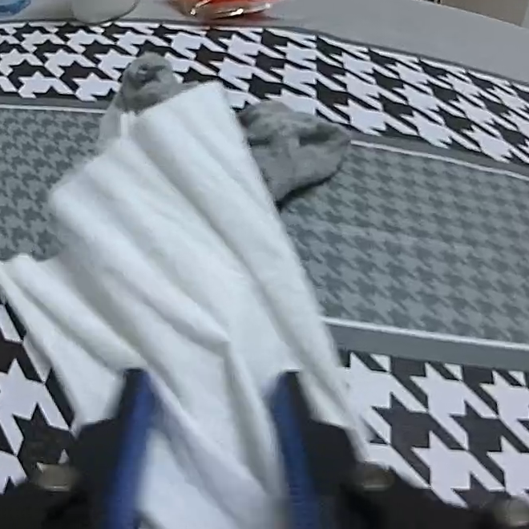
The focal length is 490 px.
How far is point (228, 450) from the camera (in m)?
0.11
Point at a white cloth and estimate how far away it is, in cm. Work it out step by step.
Pixel: (176, 275)
Opposite edges: (74, 408), (305, 276)
Apparent span = sqrt((305 - 74)**2 + (408 - 276)**2) = 266 px
Physical span ~ 7.2 cm
Distance = focal length * physical span / apparent span = 490 * 7.2 / 266 = 13.3 cm
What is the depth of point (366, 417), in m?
0.13
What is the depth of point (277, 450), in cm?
10.7
